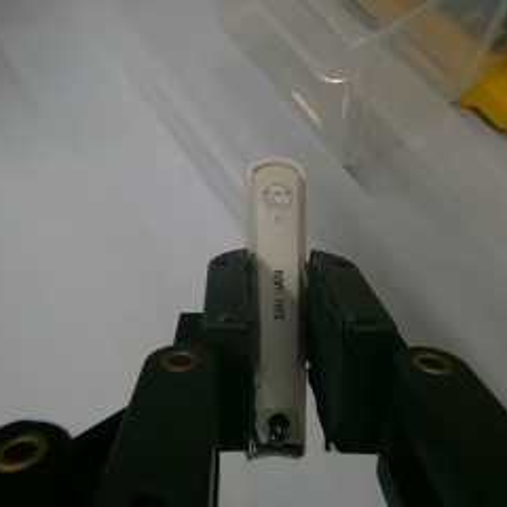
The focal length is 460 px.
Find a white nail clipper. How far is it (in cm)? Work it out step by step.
Pixel: (277, 193)
Edges: (276, 159), (276, 453)
Size in pixels = 453 − 159 = 294 px
Physical size ≈ 5.8 cm
Depth = focal length × physical size ÷ size in pixels = 460 × 5.8 ÷ 294 = 9.1 cm
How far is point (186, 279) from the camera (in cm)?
22.2
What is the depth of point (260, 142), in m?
0.243
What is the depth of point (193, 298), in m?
0.218
